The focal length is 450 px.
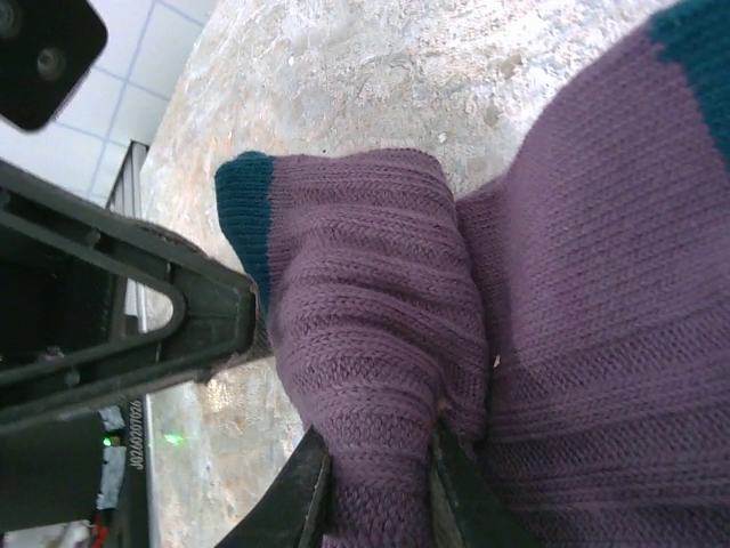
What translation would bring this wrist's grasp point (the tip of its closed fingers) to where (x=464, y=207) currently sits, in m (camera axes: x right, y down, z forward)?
(0.022, -0.051, 0.016)

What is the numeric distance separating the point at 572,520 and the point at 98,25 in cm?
18.6

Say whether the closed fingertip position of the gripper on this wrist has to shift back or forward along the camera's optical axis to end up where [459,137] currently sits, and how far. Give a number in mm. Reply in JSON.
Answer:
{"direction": "forward", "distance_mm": 29}

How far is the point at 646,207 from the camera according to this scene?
0.07m

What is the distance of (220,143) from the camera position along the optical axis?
267 millimetres

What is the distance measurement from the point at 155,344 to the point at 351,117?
0.11m

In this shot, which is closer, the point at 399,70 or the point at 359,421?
the point at 359,421

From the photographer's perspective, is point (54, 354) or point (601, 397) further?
point (54, 354)

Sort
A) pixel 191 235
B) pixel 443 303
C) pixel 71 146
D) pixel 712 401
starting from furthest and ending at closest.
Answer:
1. pixel 71 146
2. pixel 191 235
3. pixel 443 303
4. pixel 712 401

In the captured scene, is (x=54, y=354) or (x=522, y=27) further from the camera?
(x=54, y=354)

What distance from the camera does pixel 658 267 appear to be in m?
0.07

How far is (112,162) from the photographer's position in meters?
0.47

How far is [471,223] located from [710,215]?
4.8 cm

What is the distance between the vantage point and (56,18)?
0.13m

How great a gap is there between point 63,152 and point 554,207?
1.673 ft

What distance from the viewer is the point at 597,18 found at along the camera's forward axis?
9.9 centimetres

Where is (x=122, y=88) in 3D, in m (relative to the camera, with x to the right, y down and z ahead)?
(-0.234, -0.177, 0.420)

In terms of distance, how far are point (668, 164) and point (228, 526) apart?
0.626 feet

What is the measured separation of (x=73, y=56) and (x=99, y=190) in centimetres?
40.4

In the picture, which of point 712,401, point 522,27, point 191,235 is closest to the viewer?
point 712,401

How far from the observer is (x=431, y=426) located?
7.7cm

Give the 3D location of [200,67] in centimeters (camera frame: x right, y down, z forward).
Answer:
(-12.8, -15.7, 33.6)

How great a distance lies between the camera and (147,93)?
43.1cm

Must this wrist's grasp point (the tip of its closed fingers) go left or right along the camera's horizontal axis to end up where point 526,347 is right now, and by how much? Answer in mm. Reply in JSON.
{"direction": "right", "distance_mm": 29}

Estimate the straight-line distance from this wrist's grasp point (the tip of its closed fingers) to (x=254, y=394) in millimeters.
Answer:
101

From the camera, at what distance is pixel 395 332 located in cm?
8.4

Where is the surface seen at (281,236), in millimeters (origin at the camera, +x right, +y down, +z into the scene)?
(-20, -9, 104)
